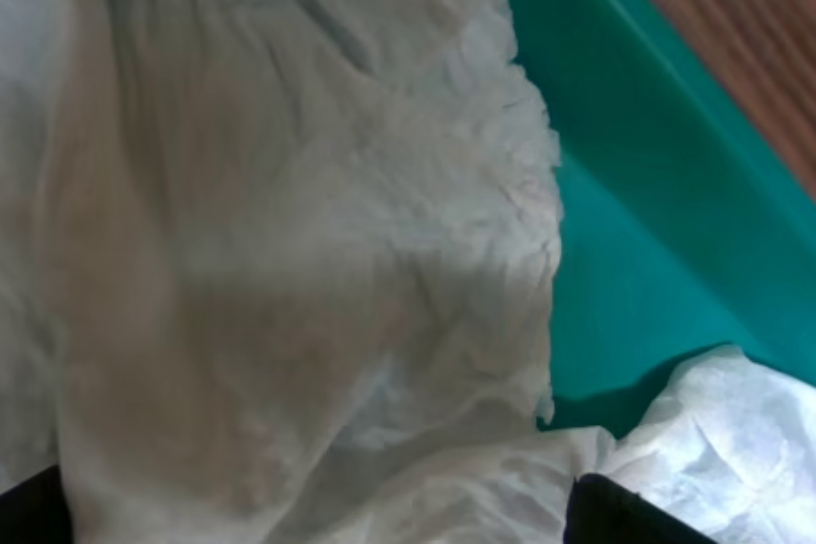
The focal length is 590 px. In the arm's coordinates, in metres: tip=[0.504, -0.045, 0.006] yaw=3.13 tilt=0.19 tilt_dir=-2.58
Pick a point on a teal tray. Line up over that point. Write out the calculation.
Teal tray: pixel (707, 261)
Where the gripper would land: (323, 497)
Gap right in the picture ≈ 0.066 m
Gap up in the picture ≈ 0.037 m
Picture right, in the arm's axes = (cos(yaw), sin(yaw)) = (cos(3.13), sin(3.13)) = (-1.000, 0.012)
Picture up, in the arm's axes = (-sin(yaw), cos(yaw)) = (-0.012, -1.000)
Move = gap right · picture right + gap up · picture up = 0.066 · (-1.000, 0.012) + 0.037 · (-0.012, -1.000) = (-0.066, -0.036) m
New position = tip + move = (0.504, -0.045) + (-0.066, -0.036) = (0.438, -0.081) m
Distance to move = √((-0.066)² + (-0.036)²) = 0.075 m
Lined up before the move (within 0.02 m)? 0.075 ≥ 0.02, so no
